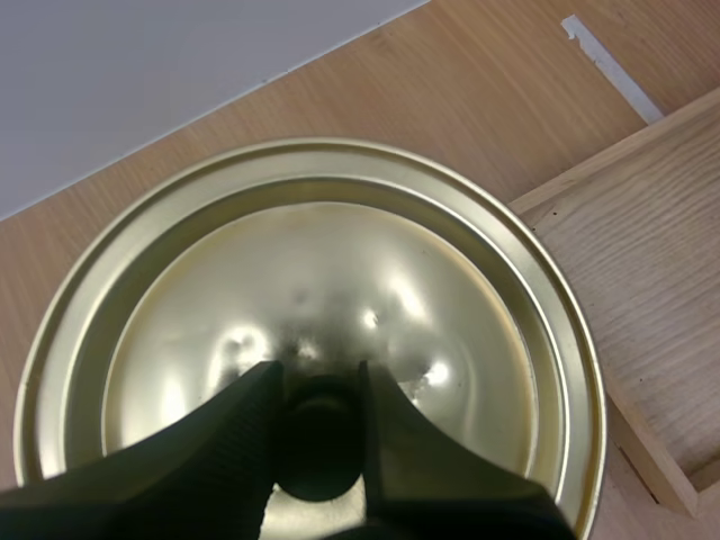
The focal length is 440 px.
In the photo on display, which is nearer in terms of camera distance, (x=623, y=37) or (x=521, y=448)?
(x=521, y=448)

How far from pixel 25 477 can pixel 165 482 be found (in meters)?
0.097

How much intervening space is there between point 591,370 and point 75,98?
0.258 metres

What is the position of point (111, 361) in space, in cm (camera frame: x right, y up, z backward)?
(-8.1, -3.0, -13.8)

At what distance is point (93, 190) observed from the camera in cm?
26.1

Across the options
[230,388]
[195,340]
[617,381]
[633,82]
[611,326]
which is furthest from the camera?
[633,82]

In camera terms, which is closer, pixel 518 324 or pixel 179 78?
pixel 518 324

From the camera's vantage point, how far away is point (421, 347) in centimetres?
14.2

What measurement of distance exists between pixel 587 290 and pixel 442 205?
0.128m

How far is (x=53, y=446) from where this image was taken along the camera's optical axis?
12.6cm

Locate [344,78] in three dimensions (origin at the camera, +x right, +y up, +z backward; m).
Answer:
(-0.015, 0.121, -0.275)

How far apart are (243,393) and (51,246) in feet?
0.729

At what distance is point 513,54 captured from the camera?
0.902ft

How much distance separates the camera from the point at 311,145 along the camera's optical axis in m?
0.143

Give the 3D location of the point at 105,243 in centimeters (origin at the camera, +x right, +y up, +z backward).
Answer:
(-8.2, 0.8, -13.5)

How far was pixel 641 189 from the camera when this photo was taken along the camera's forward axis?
24.0cm

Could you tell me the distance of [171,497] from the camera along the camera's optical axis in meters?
0.063

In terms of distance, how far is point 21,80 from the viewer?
195 millimetres

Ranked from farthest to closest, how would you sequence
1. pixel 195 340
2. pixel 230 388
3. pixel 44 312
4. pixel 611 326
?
pixel 44 312 > pixel 611 326 > pixel 195 340 > pixel 230 388

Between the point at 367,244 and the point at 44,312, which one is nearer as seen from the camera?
the point at 367,244

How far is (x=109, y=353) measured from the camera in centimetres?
13.7

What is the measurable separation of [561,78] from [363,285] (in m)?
0.214

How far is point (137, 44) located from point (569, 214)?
0.236 meters
